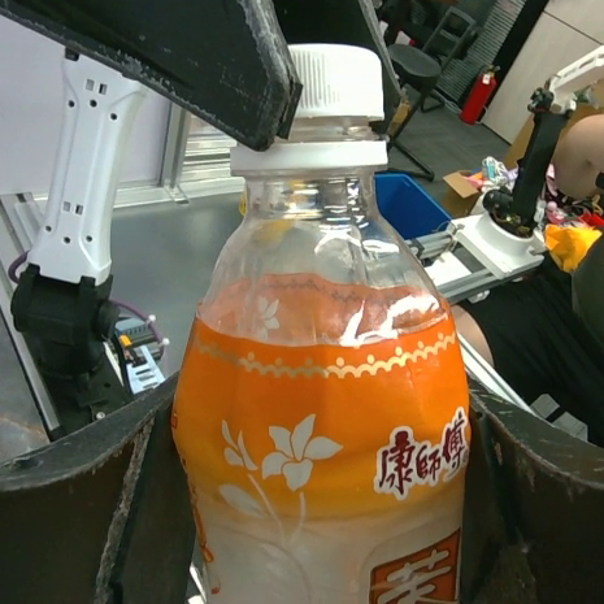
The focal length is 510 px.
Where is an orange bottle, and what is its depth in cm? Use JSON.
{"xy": [321, 409], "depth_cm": 7.8}
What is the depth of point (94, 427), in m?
0.089
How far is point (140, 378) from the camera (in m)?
0.587
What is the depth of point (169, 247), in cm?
75.5
